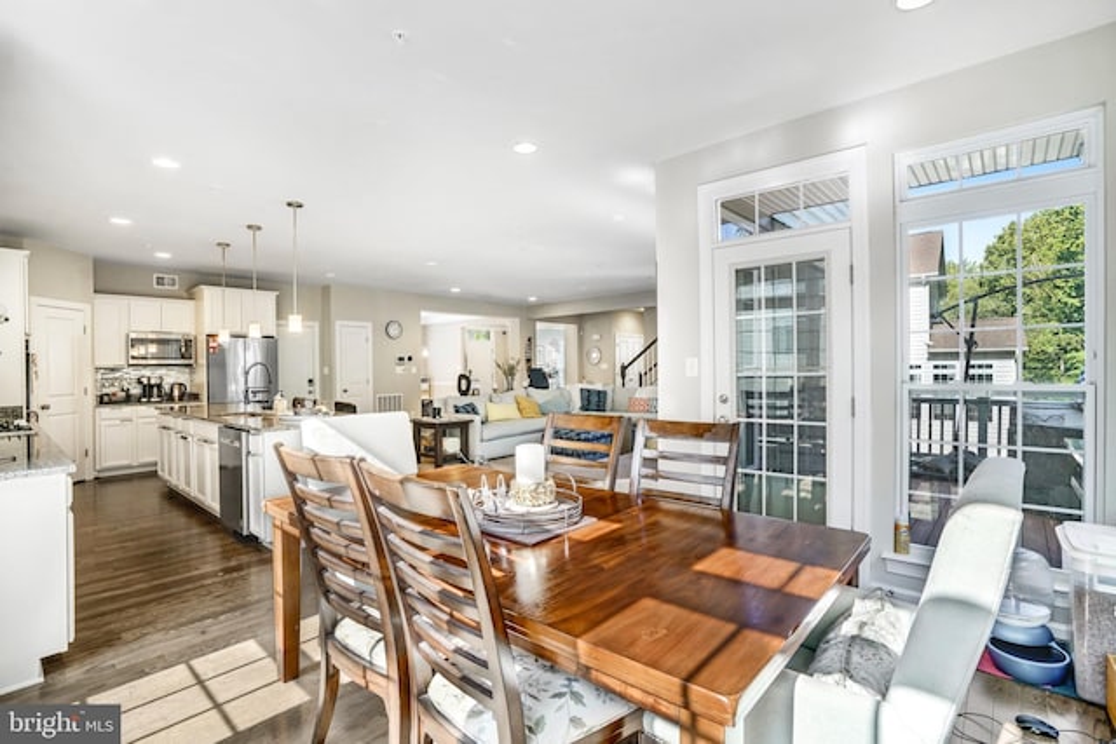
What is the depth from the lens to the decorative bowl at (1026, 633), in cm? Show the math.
Opposite edges: (992, 633), (1054, 637)
Actual size parallel to the image plane ~ 26.3 cm
Apparent size = sqrt((1054 - 992)**2 + (637 - 633)**2) = 62 px
Focal length ~ 540 px
Depth = focal length * actual size / apparent size = 540 * 26.3 / 62 = 229.1 cm
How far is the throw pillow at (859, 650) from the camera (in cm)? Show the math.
Opposite edges: (883, 592), (847, 687)
Actual size parallel to the image plane ~ 23.9 cm
Apparent size = sqrt((883 - 847)**2 + (687 - 592)**2) = 102 px
Depth = focal length * actual size / apparent size = 540 * 23.9 / 102 = 126.5 cm
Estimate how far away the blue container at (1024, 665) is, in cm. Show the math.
Opposite edges: (992, 661), (1071, 664)
Actual size parallel to the image plane ~ 32.2 cm
Apparent size = sqrt((1071 - 992)**2 + (664 - 661)**2) = 79 px
Depth = focal length * actual size / apparent size = 540 * 32.2 / 79 = 220.1 cm
